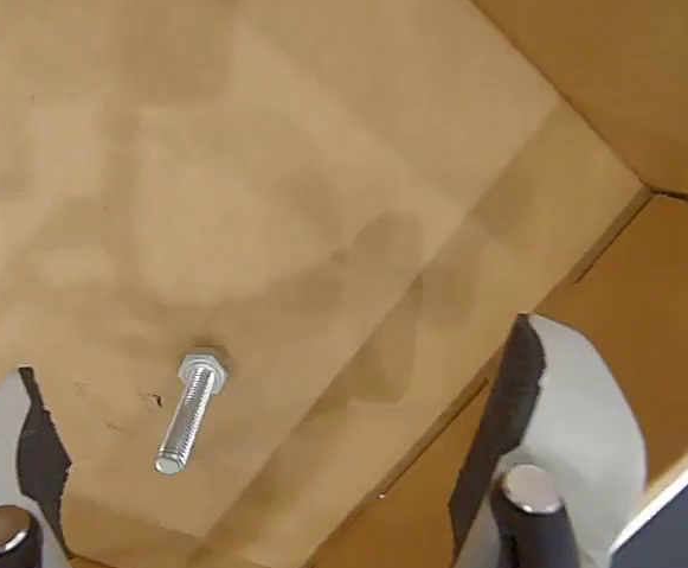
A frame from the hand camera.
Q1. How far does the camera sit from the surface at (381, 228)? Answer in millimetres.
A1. 160 mm

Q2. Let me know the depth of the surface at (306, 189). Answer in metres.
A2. 0.151 m

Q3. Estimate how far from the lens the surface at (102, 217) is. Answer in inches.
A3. 5.6 in

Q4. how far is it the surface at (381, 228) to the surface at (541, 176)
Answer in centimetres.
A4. 4.7 cm

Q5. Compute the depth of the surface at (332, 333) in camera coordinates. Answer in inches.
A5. 6.6 in

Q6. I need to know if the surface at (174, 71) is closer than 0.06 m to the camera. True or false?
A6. False

